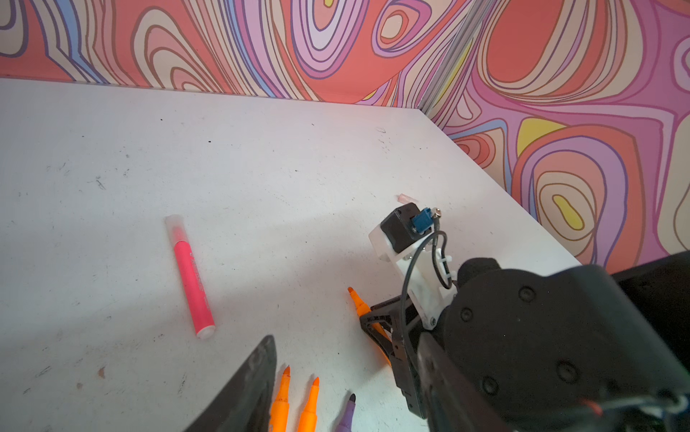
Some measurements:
What's the along-axis gap between the gripper tips and the translucent fitted cap @ x=175, y=224?
[A] 29.9 centimeters
[B] 17.9 centimeters
B
Q: how far are the fingertips from the capped pink pen @ x=190, y=277?
[A] 21.4 centimeters
[B] 13.2 centimeters
A
left/right distance from the fingertips to the translucent fitted cap @ x=175, y=224
[A] 19.7 centimeters left
[B] 19.7 centimeters right
A
